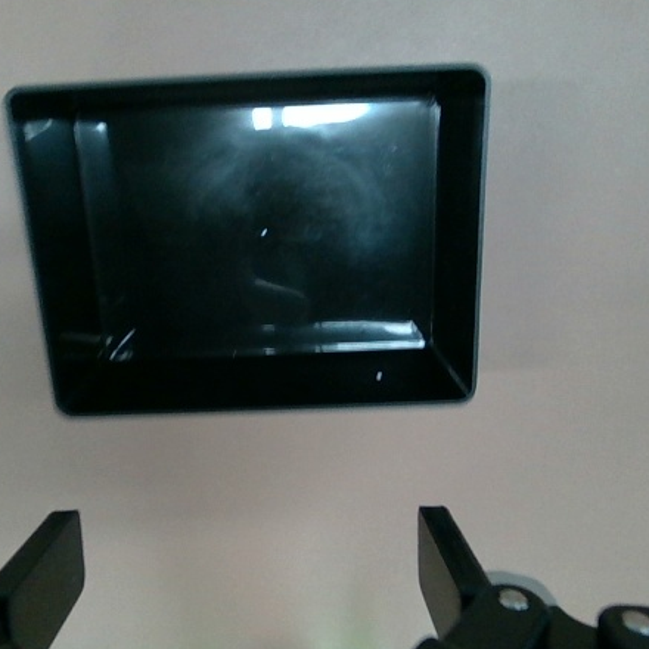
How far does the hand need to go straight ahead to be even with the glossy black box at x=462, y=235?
About 28.1 cm.
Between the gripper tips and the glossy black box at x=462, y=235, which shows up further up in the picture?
The glossy black box at x=462, y=235.
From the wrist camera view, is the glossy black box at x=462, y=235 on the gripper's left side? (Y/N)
N.
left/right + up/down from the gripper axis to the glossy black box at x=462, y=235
Right: 14.6 cm, then up: 8.5 cm.
